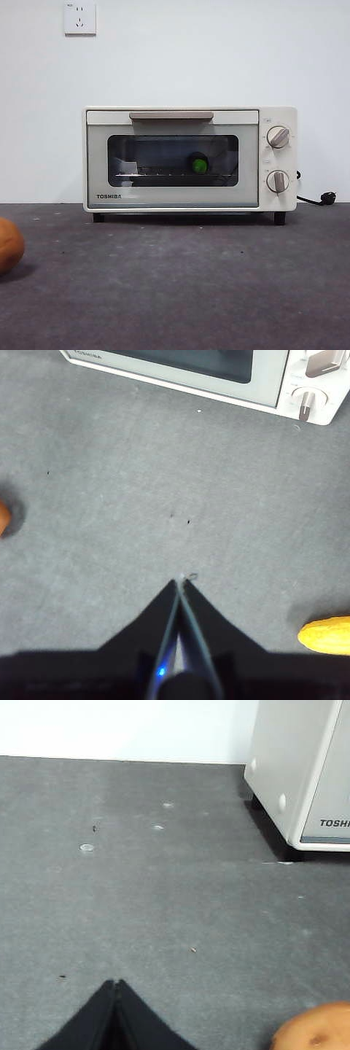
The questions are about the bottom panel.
<question>How much do the fingers need to go left or right to get in line with the oven at (328, 773)?</question>
<answer>right: 184 millimeters</answer>
<question>how far ahead along the gripper direction is the oven at (328, 773)</question>
<answer>about 277 millimeters</answer>
<question>Looking at the wrist feed, should the fingers be moved up or down to point at the oven at (328, 773)?</question>
<answer>up</answer>
